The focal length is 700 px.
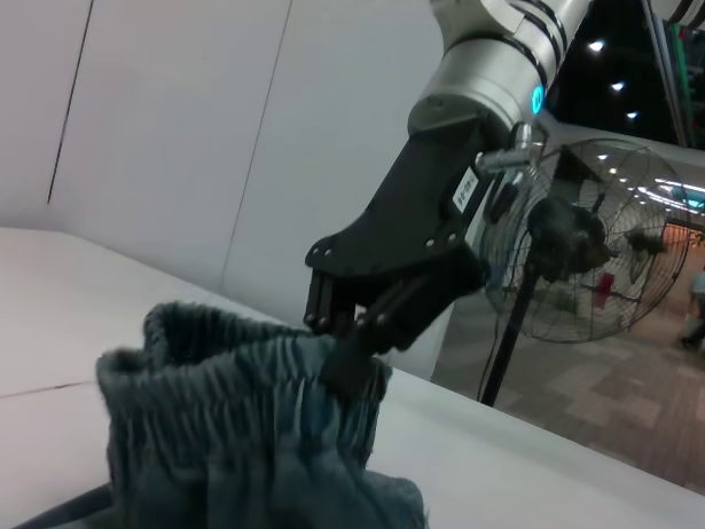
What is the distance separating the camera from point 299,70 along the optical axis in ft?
3.611

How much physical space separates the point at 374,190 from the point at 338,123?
0.122m

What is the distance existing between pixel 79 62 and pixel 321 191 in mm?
556

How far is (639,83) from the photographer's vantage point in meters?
5.737

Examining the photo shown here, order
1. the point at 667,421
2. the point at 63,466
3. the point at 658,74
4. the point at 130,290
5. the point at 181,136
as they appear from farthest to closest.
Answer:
the point at 658,74 → the point at 667,421 → the point at 181,136 → the point at 130,290 → the point at 63,466

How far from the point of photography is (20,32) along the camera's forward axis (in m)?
1.150

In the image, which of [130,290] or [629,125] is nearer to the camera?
[130,290]

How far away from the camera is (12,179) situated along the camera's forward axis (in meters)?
1.224

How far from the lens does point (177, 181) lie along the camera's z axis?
119.6cm

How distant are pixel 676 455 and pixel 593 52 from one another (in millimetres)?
3380

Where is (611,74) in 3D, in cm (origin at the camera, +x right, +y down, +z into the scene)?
(211.7, -155.4, 578.7)

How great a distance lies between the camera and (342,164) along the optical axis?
3.489 feet

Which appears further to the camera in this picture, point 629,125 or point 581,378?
point 629,125

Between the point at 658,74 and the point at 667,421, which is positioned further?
the point at 658,74

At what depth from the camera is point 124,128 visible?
4.084 feet

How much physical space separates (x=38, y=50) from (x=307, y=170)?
0.516m

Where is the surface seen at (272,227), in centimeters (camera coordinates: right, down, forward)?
(-12.8, -6.0, 111.3)

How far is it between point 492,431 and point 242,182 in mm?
581

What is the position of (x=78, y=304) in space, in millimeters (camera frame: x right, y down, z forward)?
(-337, 49, 863)

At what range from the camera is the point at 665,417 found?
14.024 feet

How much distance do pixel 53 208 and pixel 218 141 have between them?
14.93 inches

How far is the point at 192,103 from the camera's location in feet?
3.891

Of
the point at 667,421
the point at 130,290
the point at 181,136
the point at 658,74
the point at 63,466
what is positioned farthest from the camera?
the point at 658,74
